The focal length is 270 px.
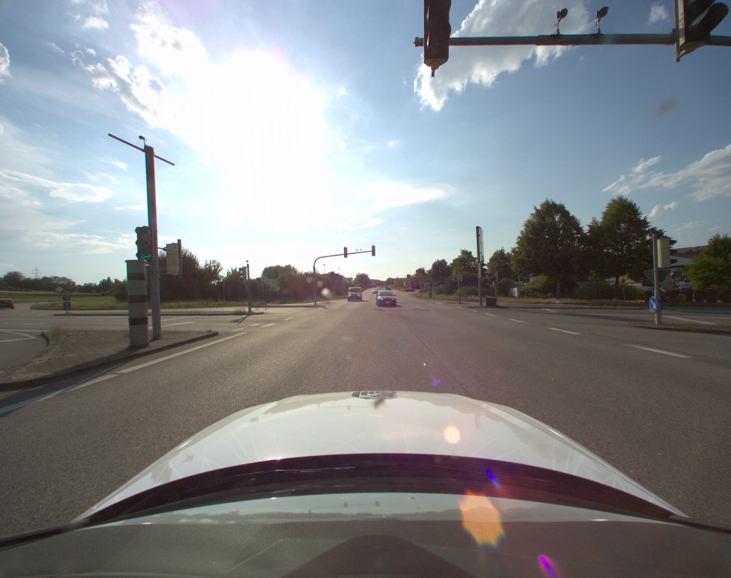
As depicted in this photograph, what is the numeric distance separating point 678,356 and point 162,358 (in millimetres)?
11663

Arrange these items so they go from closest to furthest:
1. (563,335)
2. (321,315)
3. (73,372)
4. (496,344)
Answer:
(73,372)
(496,344)
(563,335)
(321,315)

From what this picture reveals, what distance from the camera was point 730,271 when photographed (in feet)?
83.4

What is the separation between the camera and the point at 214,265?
46698 millimetres

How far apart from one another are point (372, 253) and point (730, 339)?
2505 cm

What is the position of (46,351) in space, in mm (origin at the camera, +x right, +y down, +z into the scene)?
(-9153, 1781, 7717)

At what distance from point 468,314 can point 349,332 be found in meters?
8.90

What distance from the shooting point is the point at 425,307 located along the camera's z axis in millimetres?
22625

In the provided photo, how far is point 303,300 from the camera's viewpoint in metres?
43.0

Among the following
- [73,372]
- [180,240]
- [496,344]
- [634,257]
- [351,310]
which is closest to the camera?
[73,372]

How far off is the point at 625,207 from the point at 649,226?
8.55 ft

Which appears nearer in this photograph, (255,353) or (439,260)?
(255,353)

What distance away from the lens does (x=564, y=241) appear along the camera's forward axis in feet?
83.1

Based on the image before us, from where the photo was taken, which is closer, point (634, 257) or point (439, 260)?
point (634, 257)

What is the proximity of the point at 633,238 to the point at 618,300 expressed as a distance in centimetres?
531

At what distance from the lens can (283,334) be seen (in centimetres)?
986

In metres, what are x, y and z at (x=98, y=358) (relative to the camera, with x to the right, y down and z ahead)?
(-6.34, 1.62, 6.36)

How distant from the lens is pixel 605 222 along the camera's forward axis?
81.6ft

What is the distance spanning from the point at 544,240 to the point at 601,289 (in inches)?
427

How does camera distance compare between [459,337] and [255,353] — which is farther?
[459,337]

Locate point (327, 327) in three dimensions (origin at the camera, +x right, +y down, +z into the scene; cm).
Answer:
(-187, 168, 1172)

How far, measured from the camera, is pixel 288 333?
10456mm

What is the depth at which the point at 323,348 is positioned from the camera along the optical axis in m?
7.34
